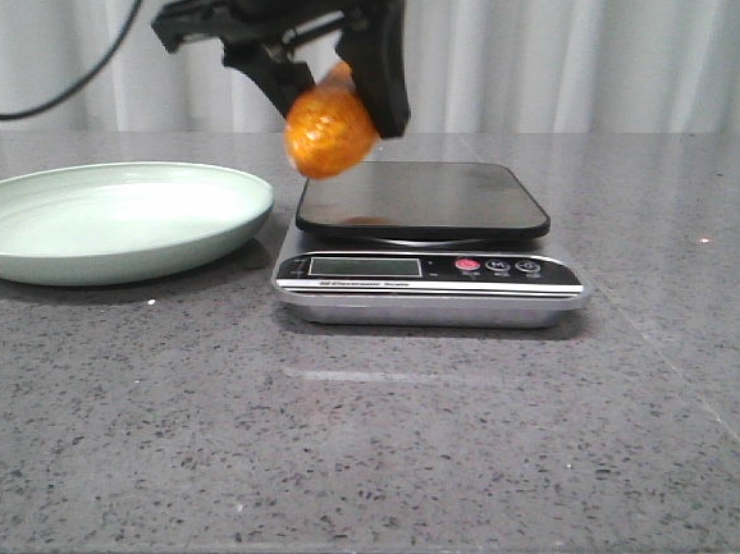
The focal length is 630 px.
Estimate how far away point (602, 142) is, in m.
0.834
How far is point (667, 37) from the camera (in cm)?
77.1
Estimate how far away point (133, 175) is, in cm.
47.9
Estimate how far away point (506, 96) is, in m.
0.803
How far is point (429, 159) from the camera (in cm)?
83.3
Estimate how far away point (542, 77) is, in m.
0.798
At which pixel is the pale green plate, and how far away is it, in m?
(55, 223), 0.442 m
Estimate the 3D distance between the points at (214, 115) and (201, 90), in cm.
3.7
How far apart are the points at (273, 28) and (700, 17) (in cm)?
64.8
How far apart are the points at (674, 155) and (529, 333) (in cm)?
60.7
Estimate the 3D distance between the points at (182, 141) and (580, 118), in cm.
48.9
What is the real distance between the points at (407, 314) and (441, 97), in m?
0.578
